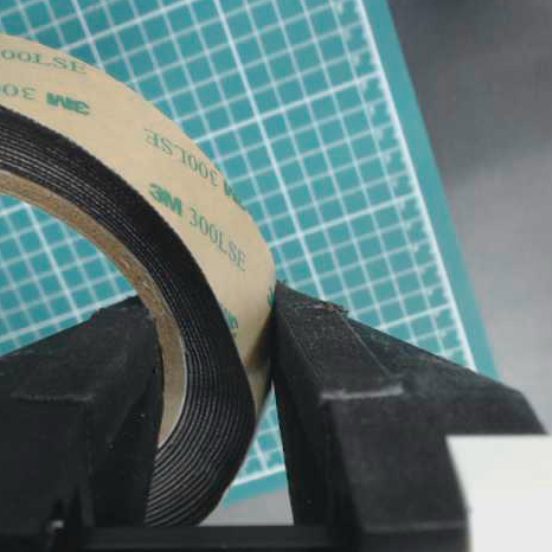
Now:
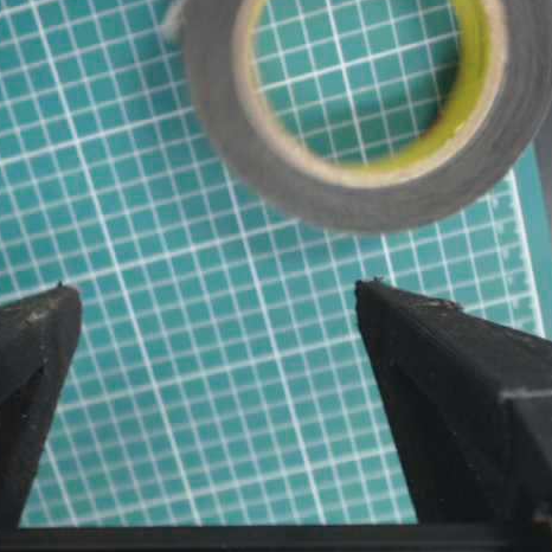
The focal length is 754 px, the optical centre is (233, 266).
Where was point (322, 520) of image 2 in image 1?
hidden
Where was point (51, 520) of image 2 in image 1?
hidden
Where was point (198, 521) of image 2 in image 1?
hidden
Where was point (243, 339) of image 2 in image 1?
hidden
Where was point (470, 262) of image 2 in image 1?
[355, 168]
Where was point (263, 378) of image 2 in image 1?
hidden
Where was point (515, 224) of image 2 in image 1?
[393, 128]
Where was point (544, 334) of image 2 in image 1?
[432, 231]
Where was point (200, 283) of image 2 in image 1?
hidden
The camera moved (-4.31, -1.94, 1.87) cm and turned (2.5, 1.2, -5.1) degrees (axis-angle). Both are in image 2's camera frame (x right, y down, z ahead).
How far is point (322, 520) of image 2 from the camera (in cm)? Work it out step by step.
In image 1: hidden, so can't triangulate
Depth by eye ~ 30.6 cm
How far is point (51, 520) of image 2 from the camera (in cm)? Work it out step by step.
In image 1: hidden, so can't triangulate
Depth by eye ~ 31.2 cm
